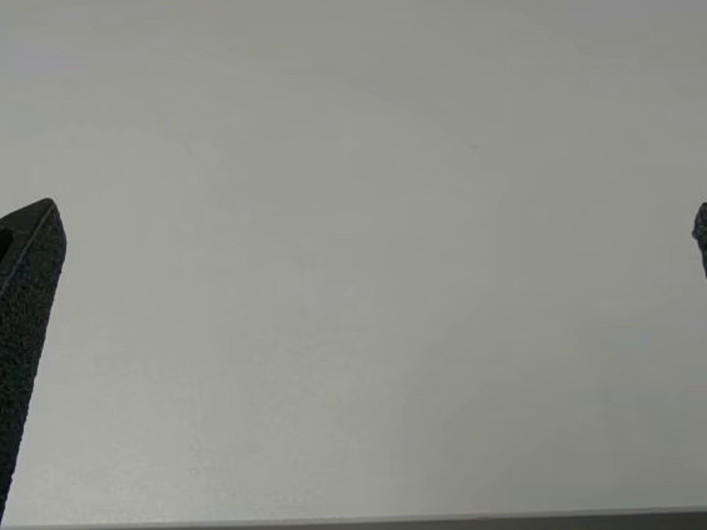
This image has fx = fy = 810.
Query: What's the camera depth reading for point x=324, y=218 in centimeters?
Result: About 29.6 centimetres.
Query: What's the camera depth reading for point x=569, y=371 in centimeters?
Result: About 24.9 centimetres.
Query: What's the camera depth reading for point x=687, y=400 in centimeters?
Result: About 24.1 centimetres.
